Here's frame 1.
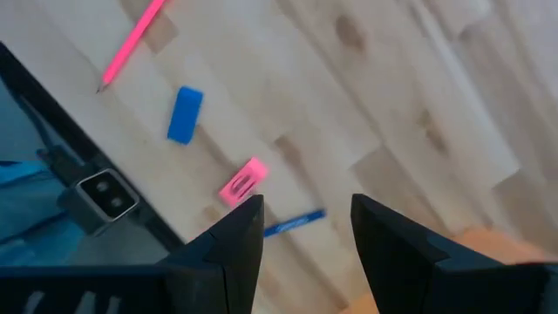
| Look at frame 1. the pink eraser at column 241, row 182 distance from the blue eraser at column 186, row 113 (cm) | 8.2 |
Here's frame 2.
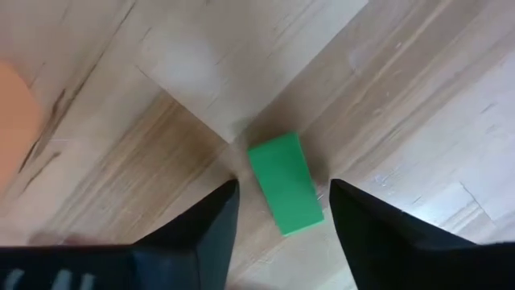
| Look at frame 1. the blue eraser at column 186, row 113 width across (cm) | 2.3 |
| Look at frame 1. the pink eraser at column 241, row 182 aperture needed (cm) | 2.3 |
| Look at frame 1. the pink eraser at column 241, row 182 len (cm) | 5.3 |
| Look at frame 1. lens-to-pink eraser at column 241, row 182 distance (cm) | 27.3 |
